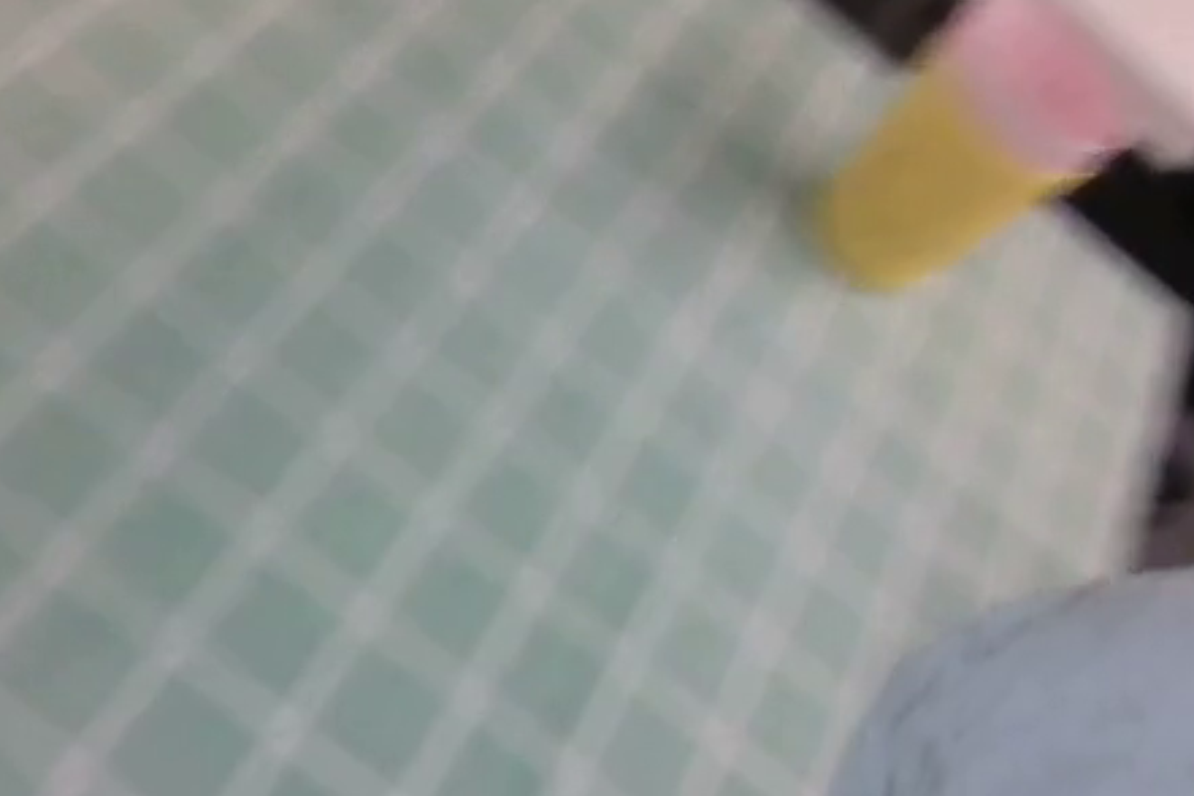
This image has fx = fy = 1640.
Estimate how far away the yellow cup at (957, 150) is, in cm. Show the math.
Actual size ≈ 6.2 cm
Edges: (902, 95), (1019, 212)
Size in the image = √((1019 - 902)² + (212 - 95)²) = 165 px
Depth = focal length × actual size / size in the image = 1640 × 6.2 / 165 = 61.6 cm
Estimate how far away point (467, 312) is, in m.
0.57
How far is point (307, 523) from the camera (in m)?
0.49
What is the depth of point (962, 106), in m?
0.61
